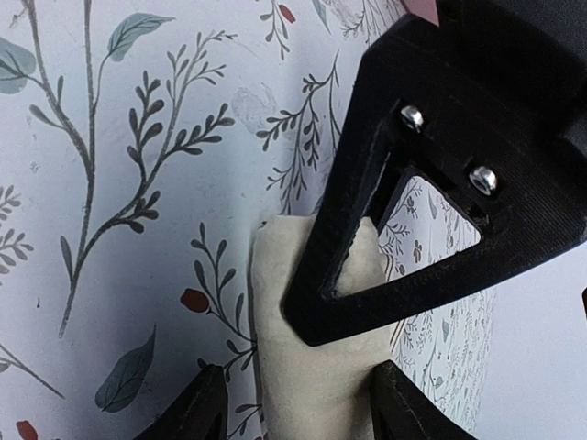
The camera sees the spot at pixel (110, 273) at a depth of 7.6 centimetres.
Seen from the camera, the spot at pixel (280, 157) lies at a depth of 12.3 centimetres.
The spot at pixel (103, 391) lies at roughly 6.9 centimetres from the camera.
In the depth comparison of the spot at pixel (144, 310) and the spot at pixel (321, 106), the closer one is the spot at pixel (144, 310).
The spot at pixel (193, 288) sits 9.4 centimetres from the camera.
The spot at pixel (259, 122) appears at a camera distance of 11.6 centimetres.
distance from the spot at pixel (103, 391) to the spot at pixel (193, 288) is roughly 4.5 centimetres
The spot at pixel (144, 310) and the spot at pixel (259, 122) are 7.8 centimetres apart.
